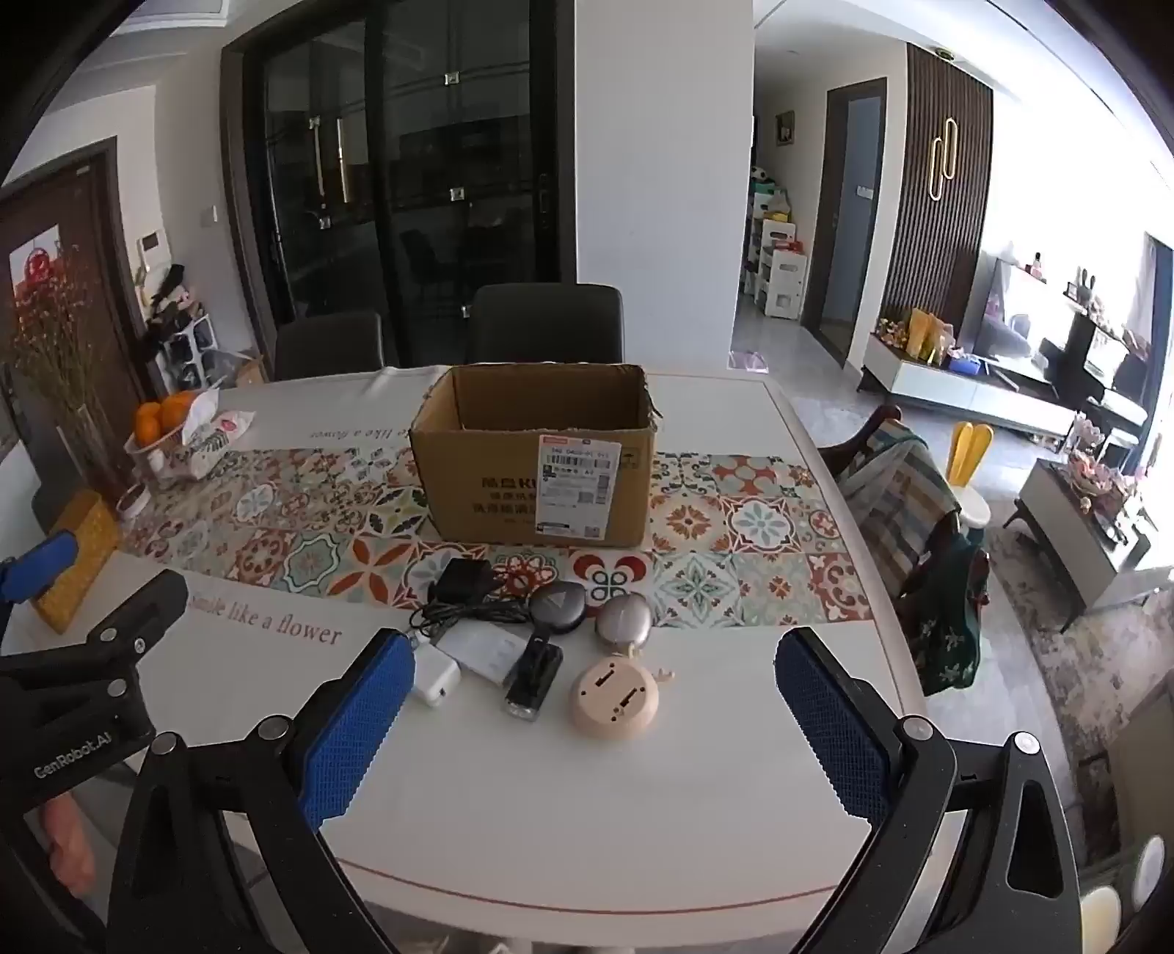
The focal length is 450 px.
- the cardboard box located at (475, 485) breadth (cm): 23.1
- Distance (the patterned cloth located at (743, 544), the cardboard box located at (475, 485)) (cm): 30.4
